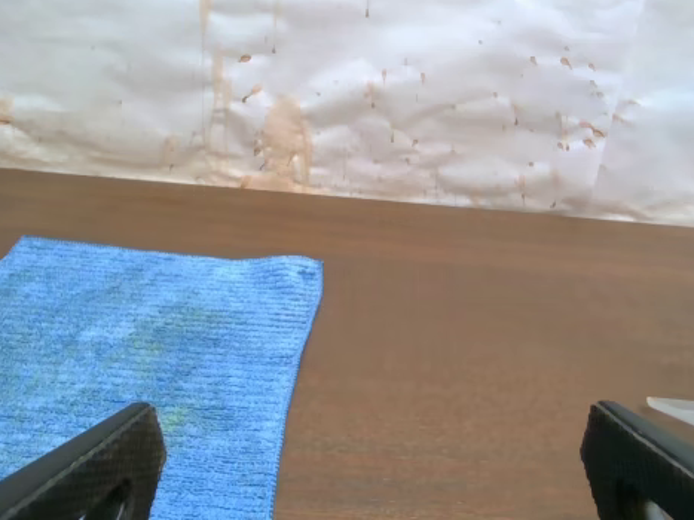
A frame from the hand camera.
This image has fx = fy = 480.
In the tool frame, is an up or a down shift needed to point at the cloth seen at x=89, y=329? It's down in the gripper's frame.
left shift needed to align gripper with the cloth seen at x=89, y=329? Yes.
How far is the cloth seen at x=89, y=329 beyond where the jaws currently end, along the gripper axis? 21.7 centimetres from the fingertips.
